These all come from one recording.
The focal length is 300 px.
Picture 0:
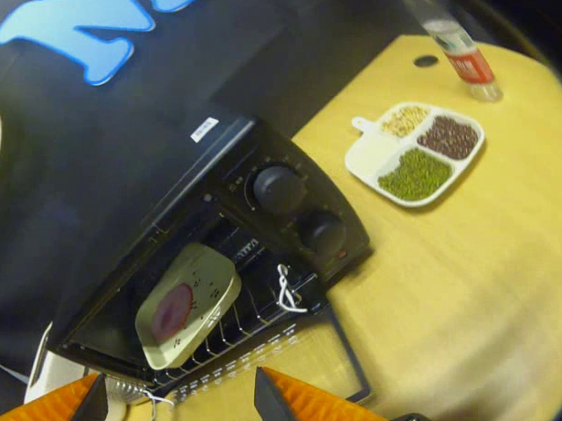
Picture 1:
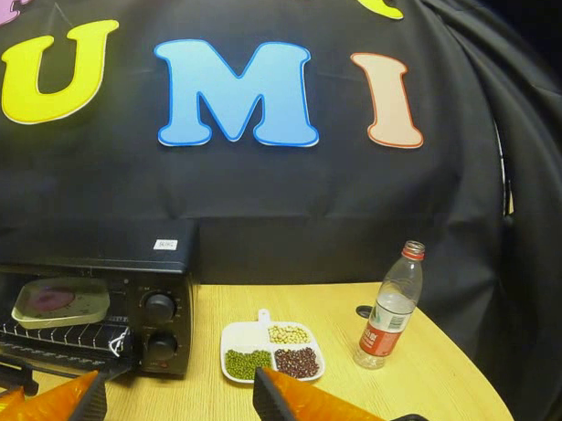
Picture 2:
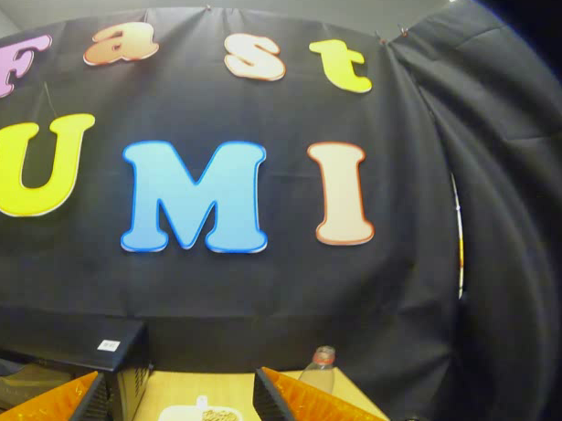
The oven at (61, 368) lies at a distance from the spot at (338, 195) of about 0.675 m.
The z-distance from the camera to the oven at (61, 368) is 0.236 m.
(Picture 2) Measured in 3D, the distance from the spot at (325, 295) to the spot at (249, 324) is 0.195 m.
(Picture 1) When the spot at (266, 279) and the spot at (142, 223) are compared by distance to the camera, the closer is the spot at (142, 223).
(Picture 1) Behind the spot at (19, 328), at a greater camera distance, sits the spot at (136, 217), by 0.281 m.
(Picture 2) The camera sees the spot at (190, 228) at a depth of 0.589 m.
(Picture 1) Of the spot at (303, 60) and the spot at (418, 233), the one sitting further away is the spot at (418, 233).
